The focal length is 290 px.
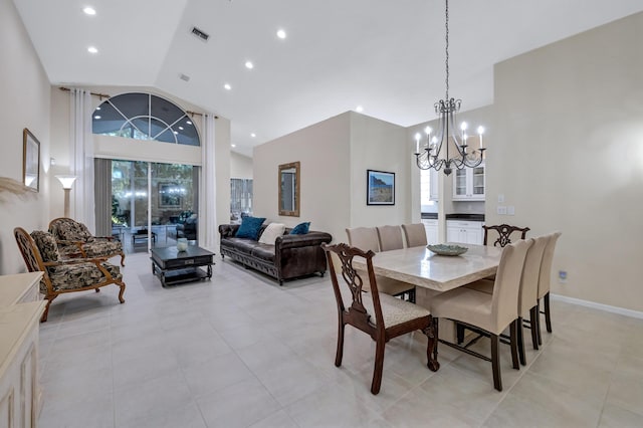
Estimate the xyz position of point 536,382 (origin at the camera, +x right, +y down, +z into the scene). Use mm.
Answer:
(1426, 1119, 1902)

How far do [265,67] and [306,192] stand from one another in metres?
2.32

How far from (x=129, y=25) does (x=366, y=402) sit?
18.9ft

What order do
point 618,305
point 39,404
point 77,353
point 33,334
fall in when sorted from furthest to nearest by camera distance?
point 618,305 → point 77,353 → point 39,404 → point 33,334

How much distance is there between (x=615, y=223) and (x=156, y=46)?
7092 mm

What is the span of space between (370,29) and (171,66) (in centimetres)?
427

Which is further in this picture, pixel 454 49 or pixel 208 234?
pixel 208 234

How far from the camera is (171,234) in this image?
24.9 feet

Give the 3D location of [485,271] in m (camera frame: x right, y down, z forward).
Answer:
(1.18, 0.42, 2.06)

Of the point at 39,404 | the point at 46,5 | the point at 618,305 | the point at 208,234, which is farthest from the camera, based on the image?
the point at 208,234

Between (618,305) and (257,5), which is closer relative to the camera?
(618,305)

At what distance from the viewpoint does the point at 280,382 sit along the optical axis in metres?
1.92

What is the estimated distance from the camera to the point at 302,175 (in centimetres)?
546

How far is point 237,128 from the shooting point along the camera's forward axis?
8.21 meters

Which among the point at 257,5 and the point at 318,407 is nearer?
the point at 318,407

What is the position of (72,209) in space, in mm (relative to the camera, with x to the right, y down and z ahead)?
(-5330, -97, 6133)

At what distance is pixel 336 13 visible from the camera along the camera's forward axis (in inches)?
143

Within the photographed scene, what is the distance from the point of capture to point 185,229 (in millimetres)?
7727

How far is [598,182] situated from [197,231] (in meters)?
8.00

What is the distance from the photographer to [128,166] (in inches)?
273

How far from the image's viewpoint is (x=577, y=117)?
10.7 ft

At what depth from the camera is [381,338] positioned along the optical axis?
178 centimetres

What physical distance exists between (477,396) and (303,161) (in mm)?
4429
